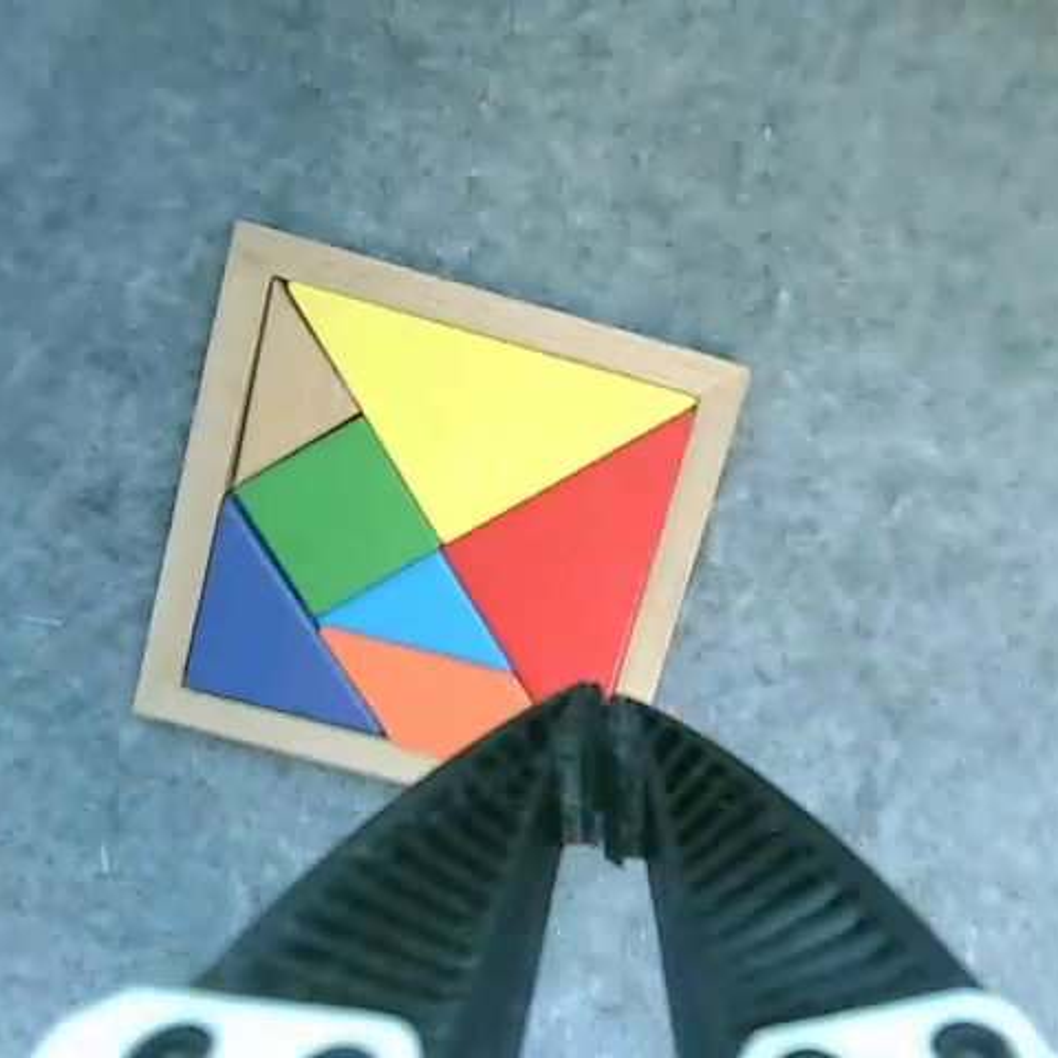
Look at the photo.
- To slip past the green square without contact, should the gripper travel along the left or right part of the frame?
= right
- If I tell a helper to swap the red triangle located at (x=571, y=563) with the blue triangle located at (x=265, y=638), in which direction would they carry the blue triangle located at (x=265, y=638) across the image, right or left?
= right
- Suppose the yellow triangle located at (x=483, y=406) gets carried past the tan triangle located at (x=289, y=395) to its far side. Would it go right or left across the image?
= left
- Suppose the blue triangle located at (x=265, y=638) and the yellow triangle located at (x=483, y=406) swapped spots. In the image, which side of the yellow triangle located at (x=483, y=406) would the blue triangle located at (x=265, y=638) then be on: right or left?
= right
- A robot computes the horizontal offset from the green square to the red triangle located at (x=571, y=563) in image pixels, with x increasing rightward. Is that offset positive or negative?
= positive
- If the hand sits mid-frame, which side of it, right or left, has more room to spare because of the tan triangle located at (x=289, y=395)?
= right
